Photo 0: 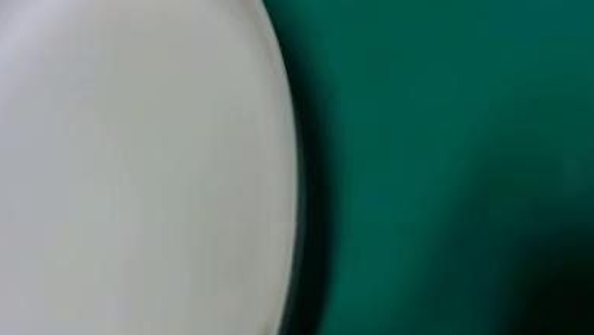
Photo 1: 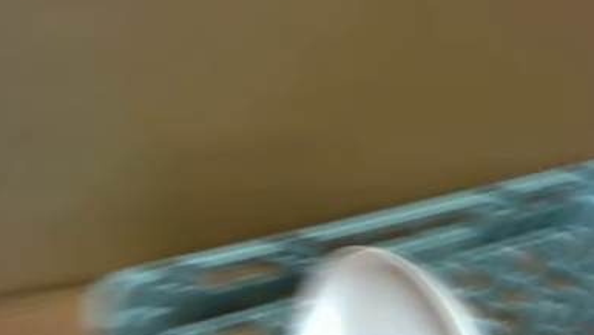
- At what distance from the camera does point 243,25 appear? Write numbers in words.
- three hundred twenty-three millimetres
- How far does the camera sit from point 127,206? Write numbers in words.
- four hundred fifteen millimetres
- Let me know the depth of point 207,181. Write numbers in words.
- four hundred thirteen millimetres
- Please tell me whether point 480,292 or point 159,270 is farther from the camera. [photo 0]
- point 159,270
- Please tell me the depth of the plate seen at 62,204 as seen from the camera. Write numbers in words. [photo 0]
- one hundred fifty-nine millimetres
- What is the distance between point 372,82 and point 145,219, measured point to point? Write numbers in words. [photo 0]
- seventy-four millimetres
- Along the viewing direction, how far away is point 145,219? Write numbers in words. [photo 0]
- one hundred forty-two millimetres
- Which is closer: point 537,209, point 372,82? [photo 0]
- point 537,209
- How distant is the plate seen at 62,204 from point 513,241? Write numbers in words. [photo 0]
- one hundred thirty-three millimetres
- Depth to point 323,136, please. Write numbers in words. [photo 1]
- four hundred three millimetres
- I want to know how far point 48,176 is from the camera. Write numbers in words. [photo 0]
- one hundred sixty-five millimetres
